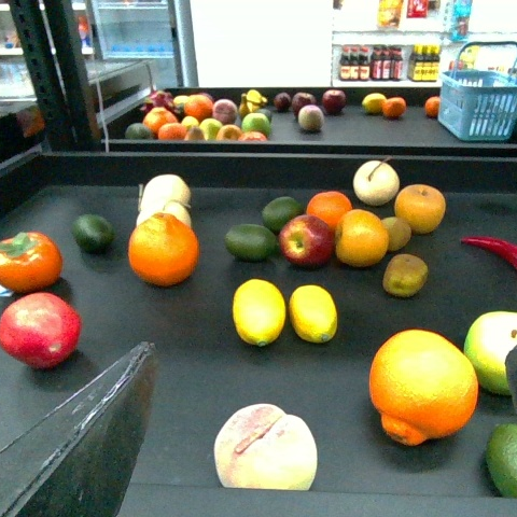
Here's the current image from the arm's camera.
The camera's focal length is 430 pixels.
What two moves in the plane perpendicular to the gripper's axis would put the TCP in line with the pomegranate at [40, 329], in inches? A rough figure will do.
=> 11 inches left, 9 inches down
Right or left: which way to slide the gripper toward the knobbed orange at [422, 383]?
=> Right
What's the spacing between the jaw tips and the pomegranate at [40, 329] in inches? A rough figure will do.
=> 18 inches
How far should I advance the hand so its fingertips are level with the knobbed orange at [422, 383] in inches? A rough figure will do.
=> 8 inches
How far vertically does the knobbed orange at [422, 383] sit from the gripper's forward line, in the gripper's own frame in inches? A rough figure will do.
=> 8 inches down
